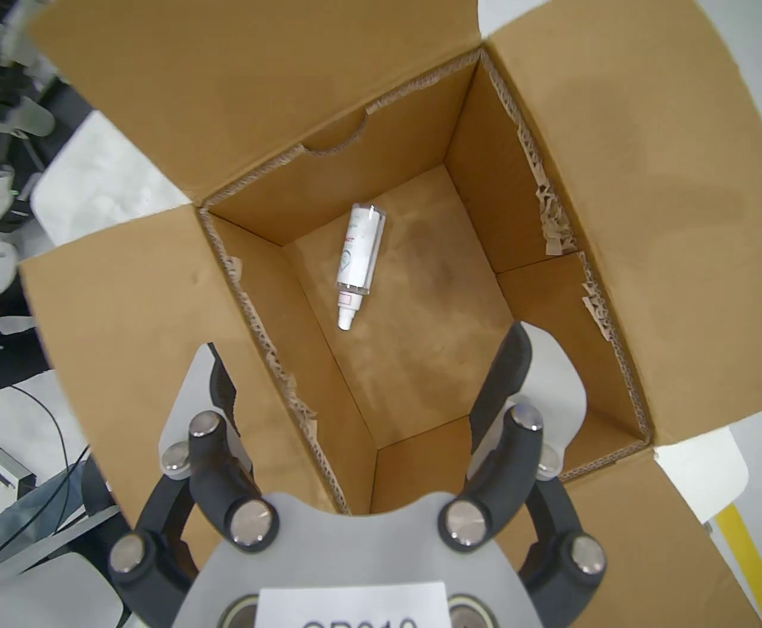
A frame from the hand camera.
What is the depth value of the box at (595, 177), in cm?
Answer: Approx. 16.4 cm.
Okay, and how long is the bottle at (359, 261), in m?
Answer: Approx. 0.148 m.
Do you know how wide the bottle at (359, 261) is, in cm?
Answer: Approx. 3.9 cm.
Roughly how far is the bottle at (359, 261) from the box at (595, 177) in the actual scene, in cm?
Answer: Approx. 21.9 cm.
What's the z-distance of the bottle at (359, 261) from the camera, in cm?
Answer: Approx. 32.2 cm.
